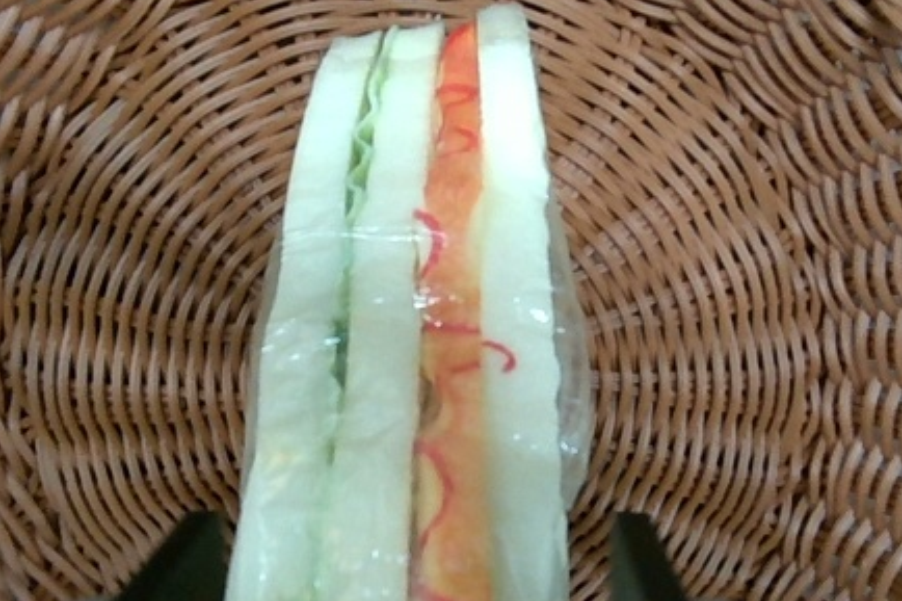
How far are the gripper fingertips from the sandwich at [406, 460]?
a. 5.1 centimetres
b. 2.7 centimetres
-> a.
